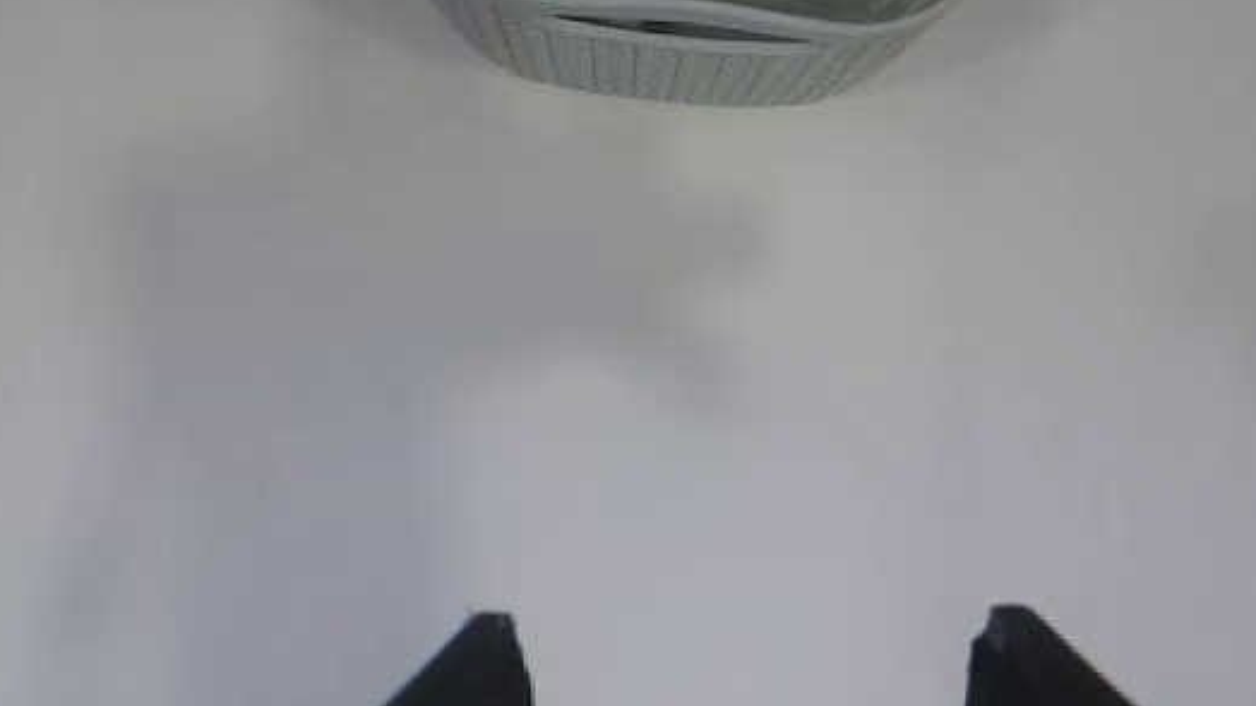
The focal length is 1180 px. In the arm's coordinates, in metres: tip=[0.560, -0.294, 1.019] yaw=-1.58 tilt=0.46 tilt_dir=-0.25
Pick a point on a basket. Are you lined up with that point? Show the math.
Basket: at (707, 46)
Spot straight below the gripper: (644, 496)
Offset right in the picture: about 0.013 m
Offset up in the picture: about 0.114 m
Picture right, in the arm's axes = (cos(yaw), sin(yaw)) = (cos(-1.58), sin(-1.58)) = (-0.009, -1.000)
Picture up, in the arm's axes = (-sin(yaw), cos(yaw)) = (1.000, -0.009)
Move = offset right * picture right + offset up * picture up = 0.013 * (-0.009, -1.000) + 0.114 * (1.000, -0.009) = (0.114, -0.014) m
Goal = tip + move = (0.560, -0.294) + (0.114, -0.014) = (0.674, -0.308) m
Distance to move = sqrt(0.114^2 + (-0.014)^2) = 0.115 m
Lined up (within 0.02 m)? 0.115 >= 0.02, so no
